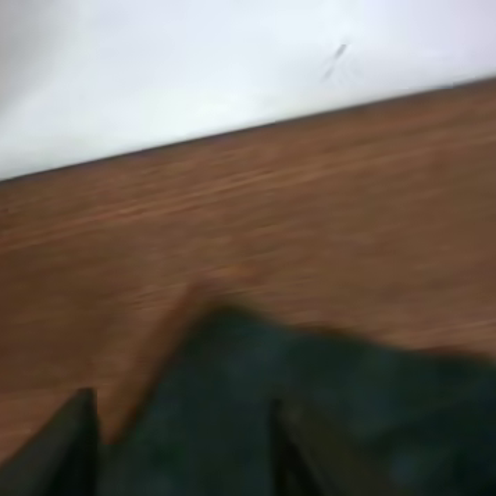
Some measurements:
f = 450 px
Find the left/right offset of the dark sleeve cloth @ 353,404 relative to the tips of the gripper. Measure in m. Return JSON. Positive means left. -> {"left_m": -0.05}
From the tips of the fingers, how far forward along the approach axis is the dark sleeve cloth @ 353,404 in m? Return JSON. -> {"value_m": 0.04}
